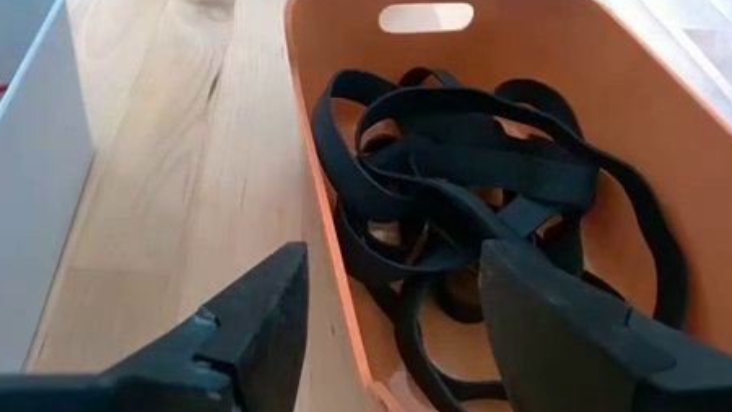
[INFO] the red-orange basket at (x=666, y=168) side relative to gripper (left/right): right
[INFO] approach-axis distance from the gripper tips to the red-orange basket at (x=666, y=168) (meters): 0.103
